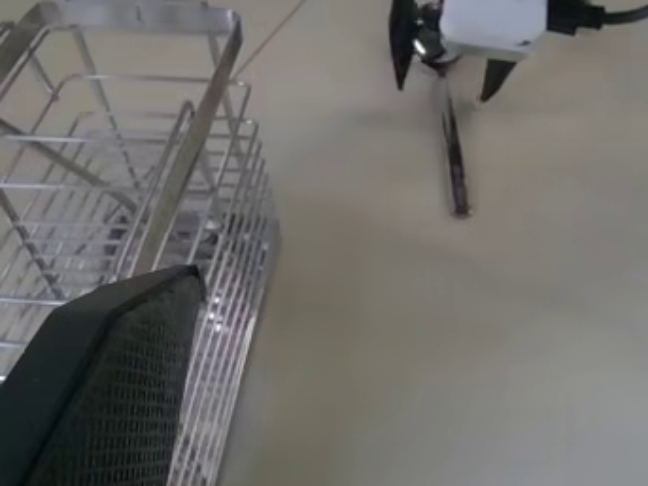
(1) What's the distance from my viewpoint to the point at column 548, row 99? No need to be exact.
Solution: 44 cm
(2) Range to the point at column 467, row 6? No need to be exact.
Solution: 33 cm
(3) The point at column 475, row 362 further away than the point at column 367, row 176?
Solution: no
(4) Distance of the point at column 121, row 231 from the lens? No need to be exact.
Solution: 36 cm
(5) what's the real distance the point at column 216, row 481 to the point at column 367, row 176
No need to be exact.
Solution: 18 cm
